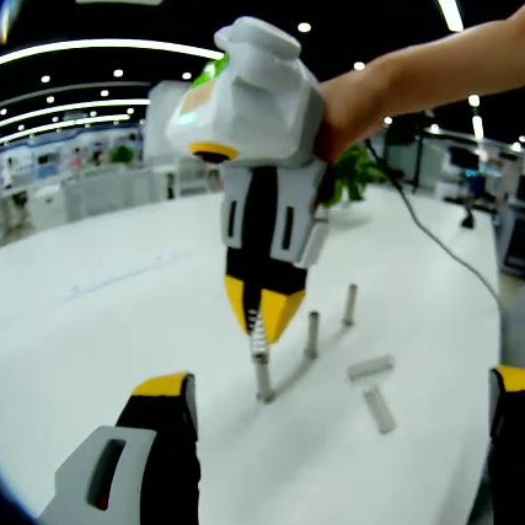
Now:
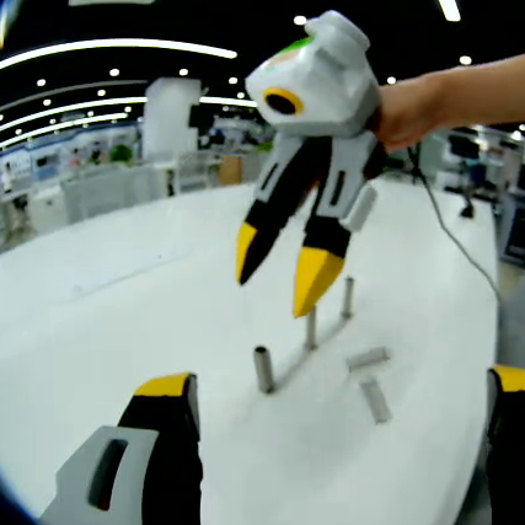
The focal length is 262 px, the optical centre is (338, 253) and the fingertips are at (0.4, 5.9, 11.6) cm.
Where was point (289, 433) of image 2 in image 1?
[290, 441]
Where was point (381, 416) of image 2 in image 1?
[385, 424]
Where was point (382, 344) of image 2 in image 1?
[385, 352]
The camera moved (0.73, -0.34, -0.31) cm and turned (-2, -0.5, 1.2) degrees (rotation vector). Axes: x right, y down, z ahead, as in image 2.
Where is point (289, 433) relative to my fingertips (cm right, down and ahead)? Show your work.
In image 1: (290, 441)
Lens distortion: too large to triangulate
Depth by eye ≈ 18.2 cm
Right of the camera ≈ -4.1 cm
Down from the camera ≈ 15.4 cm
Offset = (right, down, depth) - fingertips = (-4.1, 15.4, 18.2) - (0.4, 5.9, 11.6) = (-4.5, 9.5, 6.6) cm
Between the fingers? no
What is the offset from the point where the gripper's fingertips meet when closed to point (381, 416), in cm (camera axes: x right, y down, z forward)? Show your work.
In image 1: (385, 424)
Lens distortion: too large to triangulate
Depth by eye ≈ 20.6 cm
Right of the camera ≈ 4.0 cm
Down from the camera ≈ 15.1 cm
Offset = (right, down, depth) - fingertips = (4.0, 15.1, 20.6) - (0.4, 5.9, 11.6) = (3.6, 9.2, 9.0) cm
Between the fingers? no
